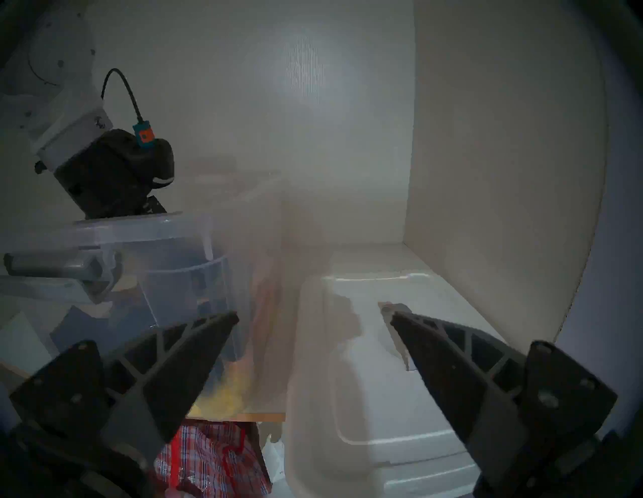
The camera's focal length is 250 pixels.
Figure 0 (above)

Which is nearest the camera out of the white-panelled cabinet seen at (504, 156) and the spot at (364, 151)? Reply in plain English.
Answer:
From the camera's viewpoint, the closer of the white-panelled cabinet seen at (504, 156) and the spot at (364, 151) is the white-panelled cabinet seen at (504, 156).
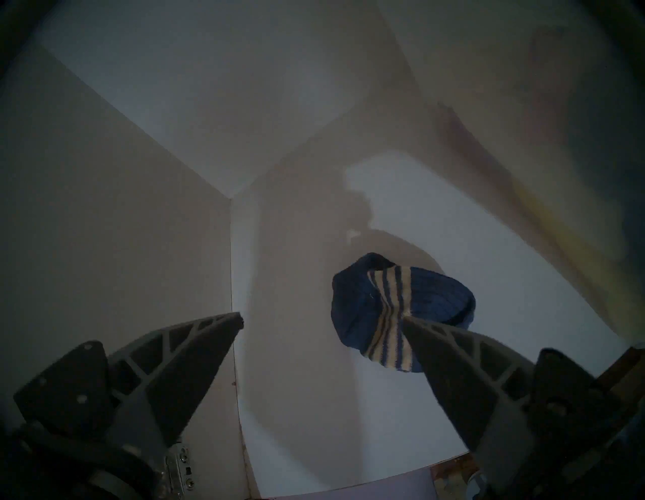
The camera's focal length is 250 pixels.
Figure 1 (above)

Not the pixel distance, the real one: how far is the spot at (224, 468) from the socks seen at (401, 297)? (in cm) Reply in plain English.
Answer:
The distance separating the spot at (224, 468) and the socks seen at (401, 297) is roughly 27 cm.
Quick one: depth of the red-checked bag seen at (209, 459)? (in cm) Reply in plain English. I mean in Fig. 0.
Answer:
From the lens, the red-checked bag seen at (209, 459) is about 65 cm away.
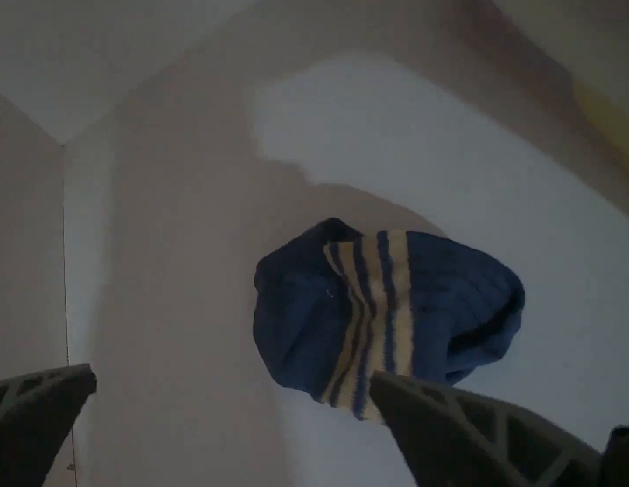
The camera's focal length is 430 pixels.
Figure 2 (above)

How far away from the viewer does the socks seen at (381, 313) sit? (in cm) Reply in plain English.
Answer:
The socks seen at (381, 313) sits 18 cm from the camera.
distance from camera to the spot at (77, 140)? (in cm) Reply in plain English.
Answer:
Measured from the camera, the spot at (77, 140) is 48 cm away.
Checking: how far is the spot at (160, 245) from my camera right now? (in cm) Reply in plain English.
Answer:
The spot at (160, 245) appears at a camera distance of 34 cm.
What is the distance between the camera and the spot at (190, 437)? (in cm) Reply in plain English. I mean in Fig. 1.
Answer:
From where the picture was taken, the spot at (190, 437) is about 22 cm away.
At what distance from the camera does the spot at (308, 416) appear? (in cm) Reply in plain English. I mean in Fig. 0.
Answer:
Measured from the camera, the spot at (308, 416) is 23 cm away.
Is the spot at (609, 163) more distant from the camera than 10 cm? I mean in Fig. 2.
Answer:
Yes.
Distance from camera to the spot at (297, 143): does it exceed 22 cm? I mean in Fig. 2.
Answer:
Yes.
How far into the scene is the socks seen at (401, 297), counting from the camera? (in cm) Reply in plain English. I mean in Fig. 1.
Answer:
Seen from the camera, the socks seen at (401, 297) lies at a depth of 19 cm.
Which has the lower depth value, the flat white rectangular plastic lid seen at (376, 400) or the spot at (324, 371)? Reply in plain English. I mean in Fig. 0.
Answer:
Of the flat white rectangular plastic lid seen at (376, 400) and the spot at (324, 371), nearest the camera position is the flat white rectangular plastic lid seen at (376, 400).
